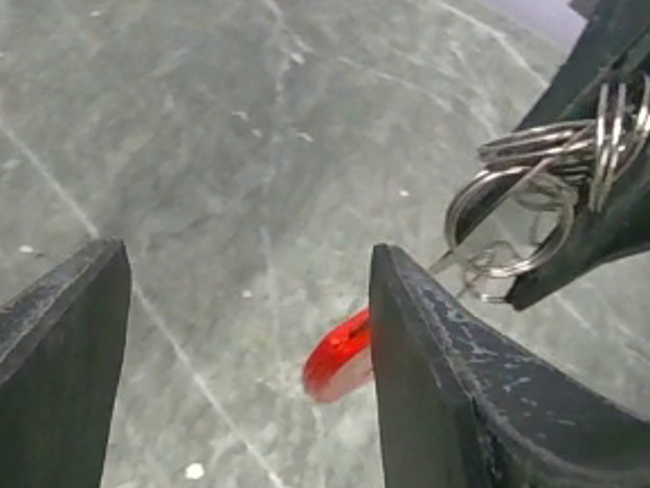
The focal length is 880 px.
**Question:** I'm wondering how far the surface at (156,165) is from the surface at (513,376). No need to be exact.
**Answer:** 400 millimeters

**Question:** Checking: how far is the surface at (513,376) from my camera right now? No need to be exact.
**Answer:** 92 millimeters

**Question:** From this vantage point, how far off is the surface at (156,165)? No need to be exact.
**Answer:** 473 millimeters

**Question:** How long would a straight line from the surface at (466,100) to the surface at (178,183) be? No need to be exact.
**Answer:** 238 millimeters

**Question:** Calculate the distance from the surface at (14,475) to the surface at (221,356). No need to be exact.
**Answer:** 324 millimeters

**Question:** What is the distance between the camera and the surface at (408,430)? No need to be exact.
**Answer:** 106 millimeters

